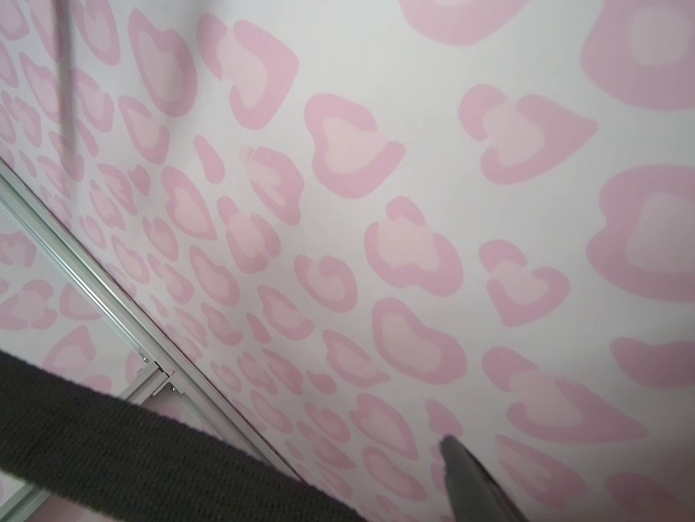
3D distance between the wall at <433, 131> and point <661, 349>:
5.2 in.
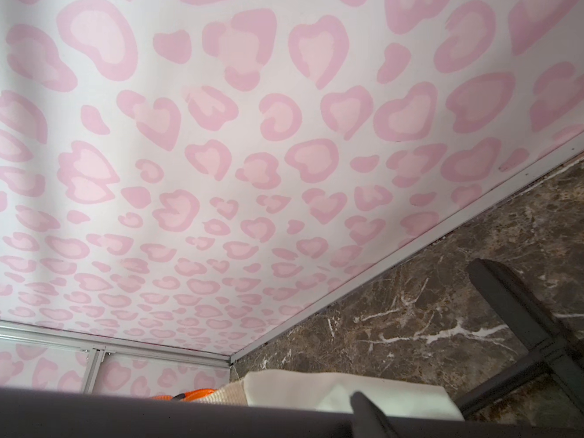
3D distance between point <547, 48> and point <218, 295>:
22.9 in.
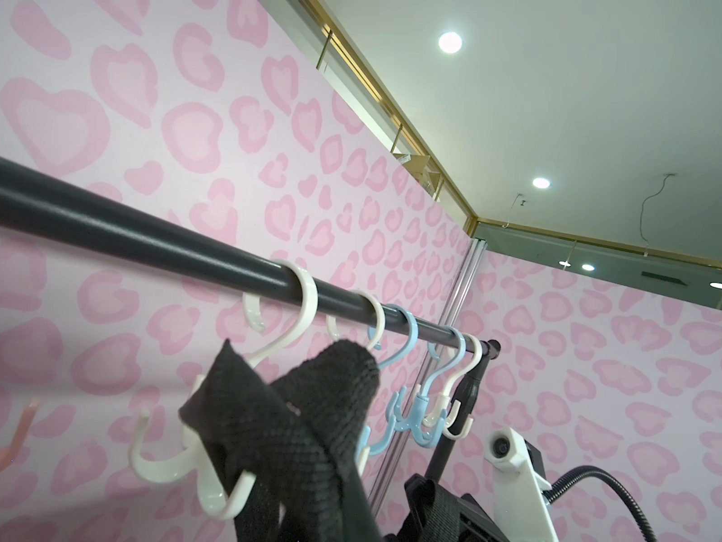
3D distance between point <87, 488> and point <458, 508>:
16.2 in.
